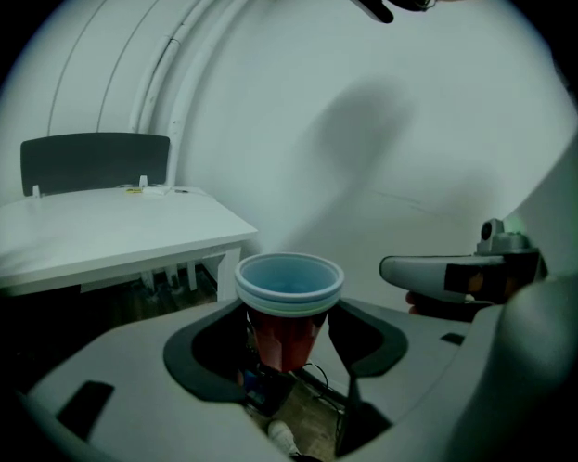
Input: How far is the stacked paper cups located at (x=288, y=301) from where the picture was taken? No need to be exact. Reply in plain English.
Output: Approximately 6 centimetres.
Input: How far is the surface at (x=265, y=148) from where the picture was taken? No need to be exact. Reply in plain English.
Output: Approximately 51 centimetres.
Input: How far is the surface at (x=258, y=206) from where the picture was taken? No need to be exact. Reply in plain English.
Output: Approximately 58 centimetres.
Input: How far is the wall located at (x=382, y=134) from where the picture was taken? No need to be exact. Reply in plain English.
Output: Approximately 28 centimetres.
Input: How far is the surface at (x=393, y=174) from where the picture was taken? No need to be exact. Reply in plain English.
Output: Approximately 28 centimetres.
